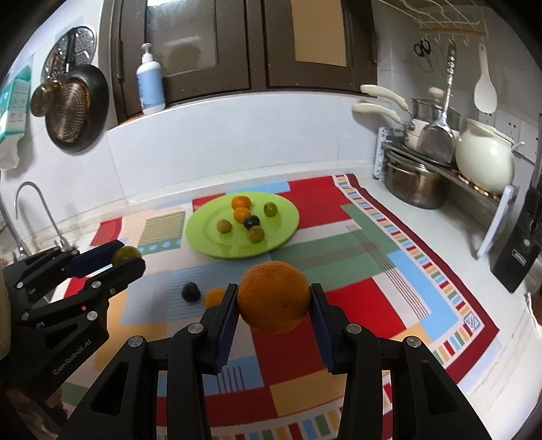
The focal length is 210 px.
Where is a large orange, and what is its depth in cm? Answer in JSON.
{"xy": [273, 295], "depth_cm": 9.4}
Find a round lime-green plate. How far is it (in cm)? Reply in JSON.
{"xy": [204, 237], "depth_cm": 36.4}
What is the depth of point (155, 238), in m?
0.388
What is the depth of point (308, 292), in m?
0.101
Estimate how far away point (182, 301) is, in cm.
26.6
